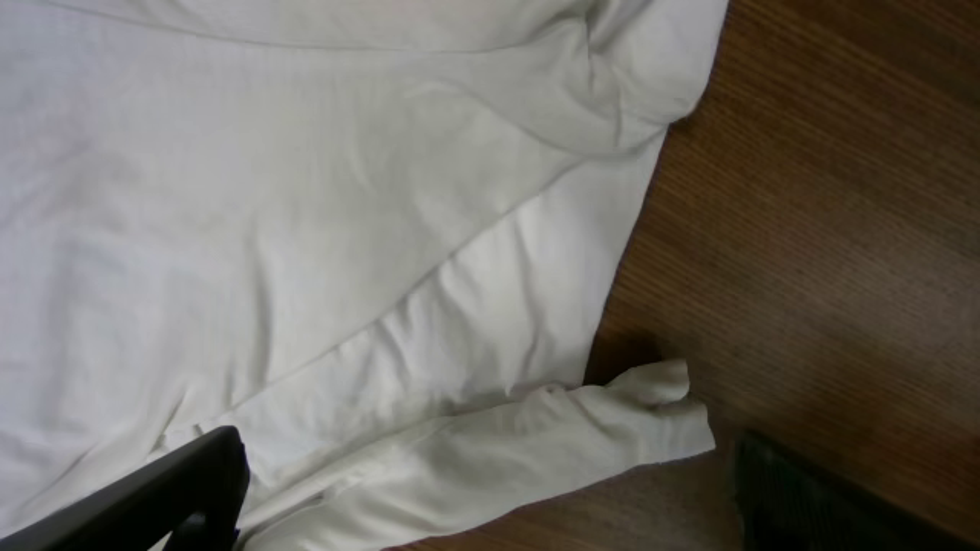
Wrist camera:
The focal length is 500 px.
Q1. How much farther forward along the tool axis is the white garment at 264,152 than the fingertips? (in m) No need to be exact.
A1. Looks like 0.08 m.

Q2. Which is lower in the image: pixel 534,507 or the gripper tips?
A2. Pixel 534,507 is lower in the image.

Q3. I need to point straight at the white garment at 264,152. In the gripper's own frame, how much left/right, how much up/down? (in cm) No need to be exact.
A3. The gripper should go 7 cm to the left and 4 cm up.

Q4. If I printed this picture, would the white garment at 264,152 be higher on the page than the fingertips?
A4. Yes.

